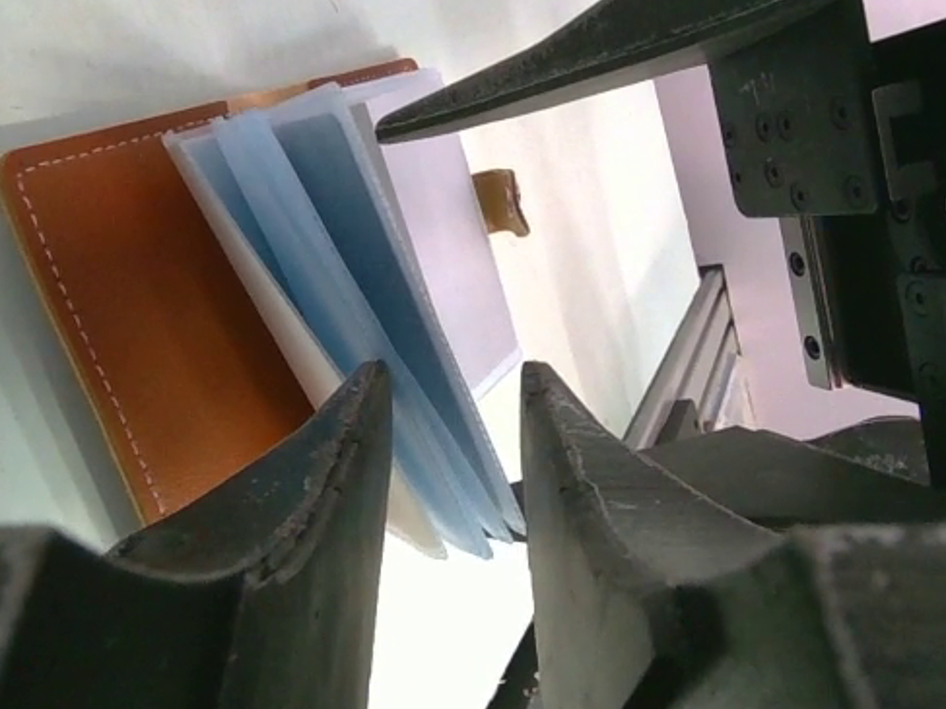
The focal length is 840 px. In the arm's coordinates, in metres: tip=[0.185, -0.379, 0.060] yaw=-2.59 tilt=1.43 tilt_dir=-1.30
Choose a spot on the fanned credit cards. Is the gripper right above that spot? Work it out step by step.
Fanned credit cards: pixel (344, 230)
Spot straight below the gripper: (250, 409)
Error right in the picture: about -0.006 m (measured parallel to the ground, though from here the point appears right of the landing spot)
Error up in the picture: about 0.032 m
Picture right, in the arm's axes = (cos(yaw), sin(yaw)) = (cos(-2.59), sin(-2.59)) = (-0.852, -0.524)
Picture up, in the arm's axes = (-sin(yaw), cos(yaw)) = (0.524, -0.852)
Move = error right * picture right + error up * picture up = -0.006 * (-0.852, -0.524) + 0.032 * (0.524, -0.852) = (0.022, -0.024) m
Goal = tip + move = (0.185, -0.379) + (0.022, -0.024) = (0.207, -0.403) m
Distance to move = sqrt(0.022^2 + (-0.024)^2) = 0.033 m
Lined up (within 0.02 m)? 0.033 >= 0.02, so no
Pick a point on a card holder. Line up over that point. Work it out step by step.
Card holder: pixel (131, 307)
Spot straight below the gripper: (250, 409)
Error right in the picture: about -0.032 m
Error up in the picture: about 0.013 m
Picture right, in the arm's axes = (cos(yaw), sin(yaw)) = (cos(-2.59), sin(-2.59)) = (-0.852, -0.524)
Picture up, in the arm's axes = (-sin(yaw), cos(yaw)) = (0.524, -0.852)
Move = error right * picture right + error up * picture up = -0.032 * (-0.852, -0.524) + 0.013 * (0.524, -0.852) = (0.034, 0.006) m
Goal = tip + move = (0.185, -0.379) + (0.034, 0.006) = (0.219, -0.373) m
Distance to move = sqrt(0.034^2 + 0.006^2) = 0.035 m
Lined up already (within 0.02 m)? 0.035 >= 0.02, so no
